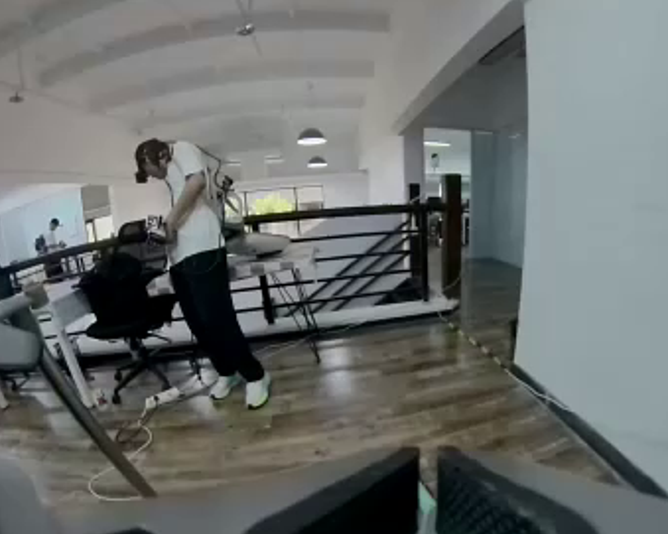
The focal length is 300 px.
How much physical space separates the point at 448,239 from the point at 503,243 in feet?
9.341

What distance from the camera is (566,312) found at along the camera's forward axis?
1.037 meters

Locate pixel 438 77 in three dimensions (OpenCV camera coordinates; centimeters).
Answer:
(82.9, -173.7, 236.4)

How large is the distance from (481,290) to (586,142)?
2528 mm

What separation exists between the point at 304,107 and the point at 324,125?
58.3 centimetres

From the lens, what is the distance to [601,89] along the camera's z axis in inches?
29.32

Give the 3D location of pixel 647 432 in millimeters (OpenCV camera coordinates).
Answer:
(1050, 583, 558)

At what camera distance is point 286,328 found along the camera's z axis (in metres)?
2.588

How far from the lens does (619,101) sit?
67.2 cm

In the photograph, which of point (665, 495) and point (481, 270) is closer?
point (665, 495)

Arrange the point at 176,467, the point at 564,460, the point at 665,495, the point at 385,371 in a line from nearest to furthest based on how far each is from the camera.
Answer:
the point at 665,495
the point at 564,460
the point at 176,467
the point at 385,371

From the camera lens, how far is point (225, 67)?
4893 millimetres

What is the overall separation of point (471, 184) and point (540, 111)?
4058mm

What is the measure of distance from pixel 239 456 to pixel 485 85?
5.559 m

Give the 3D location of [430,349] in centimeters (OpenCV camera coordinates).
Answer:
(67.5, 59.9, 200.6)

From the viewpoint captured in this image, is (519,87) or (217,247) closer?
(217,247)

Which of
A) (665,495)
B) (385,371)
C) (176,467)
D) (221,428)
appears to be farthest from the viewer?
(385,371)

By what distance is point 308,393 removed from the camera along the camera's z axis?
1741mm

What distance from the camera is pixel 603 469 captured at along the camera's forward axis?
698mm

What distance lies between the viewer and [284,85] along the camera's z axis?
5.608 m

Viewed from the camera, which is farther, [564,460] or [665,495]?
[564,460]

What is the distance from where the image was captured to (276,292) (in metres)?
2.791

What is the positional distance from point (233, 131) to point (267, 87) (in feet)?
5.793
